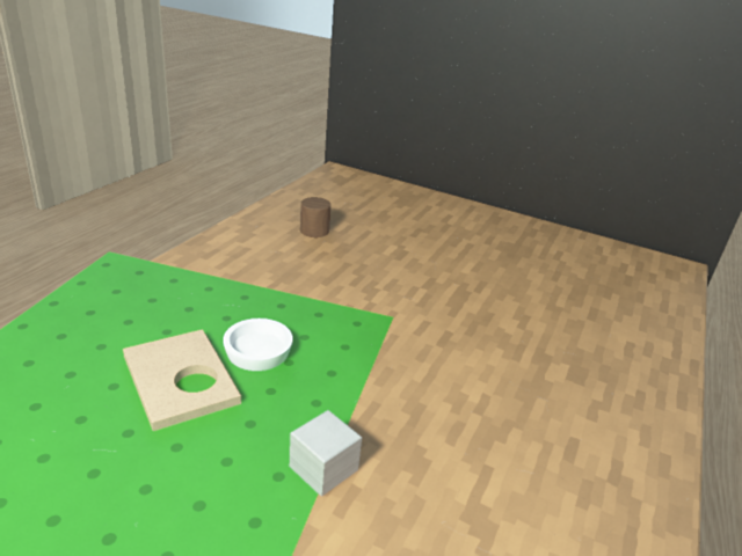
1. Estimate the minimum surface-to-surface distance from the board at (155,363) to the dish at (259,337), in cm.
0.8cm
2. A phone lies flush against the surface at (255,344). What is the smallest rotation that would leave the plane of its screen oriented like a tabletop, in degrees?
0 degrees
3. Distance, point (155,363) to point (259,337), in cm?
9.1cm
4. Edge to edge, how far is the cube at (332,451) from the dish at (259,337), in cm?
9.2cm
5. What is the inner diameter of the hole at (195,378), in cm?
3.3cm
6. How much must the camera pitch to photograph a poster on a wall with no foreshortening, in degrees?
31 degrees
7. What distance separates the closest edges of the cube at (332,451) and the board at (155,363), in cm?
7.3cm
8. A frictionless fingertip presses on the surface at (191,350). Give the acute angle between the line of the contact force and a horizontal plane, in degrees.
90 degrees
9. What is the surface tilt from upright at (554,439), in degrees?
90 degrees
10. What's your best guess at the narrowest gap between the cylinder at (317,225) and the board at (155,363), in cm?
22.1cm
